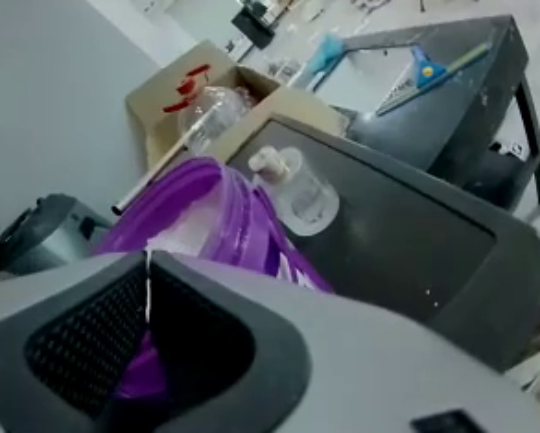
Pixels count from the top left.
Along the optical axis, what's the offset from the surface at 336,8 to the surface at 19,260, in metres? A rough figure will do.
-3.05 m.

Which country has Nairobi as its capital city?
Kenya

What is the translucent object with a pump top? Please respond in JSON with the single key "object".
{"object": "pump bottle"}

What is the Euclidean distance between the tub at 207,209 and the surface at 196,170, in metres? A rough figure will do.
0.03 m.

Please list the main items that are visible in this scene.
The scene includes a purple bucket, a clear pump bottle, an open cardboard box, dark grey tables and part of a grey device in the foreground.

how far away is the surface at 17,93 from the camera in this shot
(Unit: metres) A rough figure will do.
0.92 m.

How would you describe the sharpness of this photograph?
The photograph is rather soft and slightly blurred, with little fine detail.

